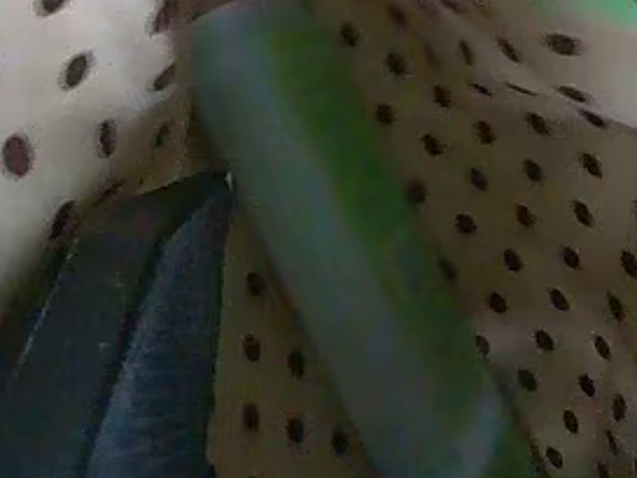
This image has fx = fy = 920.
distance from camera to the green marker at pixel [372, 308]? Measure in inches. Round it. 5
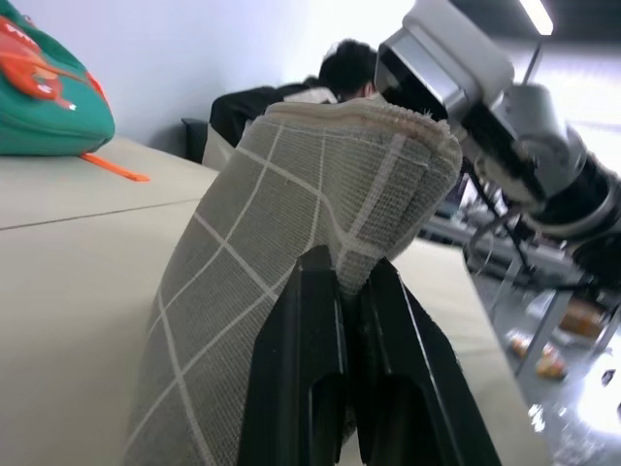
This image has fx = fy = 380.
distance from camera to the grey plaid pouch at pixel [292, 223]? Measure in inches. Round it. 5
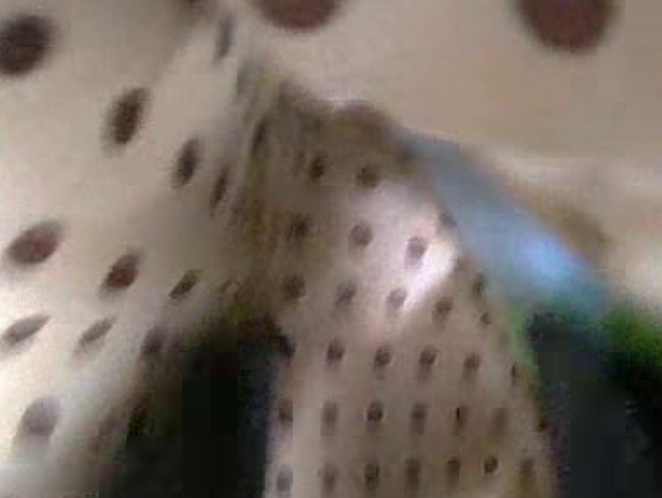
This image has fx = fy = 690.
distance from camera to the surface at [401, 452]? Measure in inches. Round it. 4
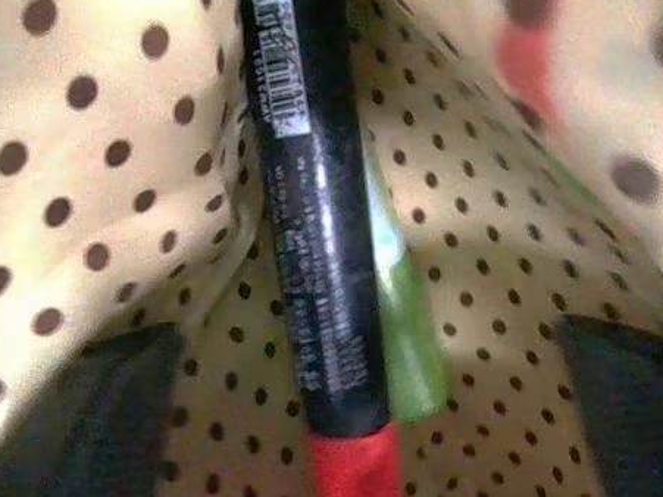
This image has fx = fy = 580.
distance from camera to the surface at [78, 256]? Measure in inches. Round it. 3
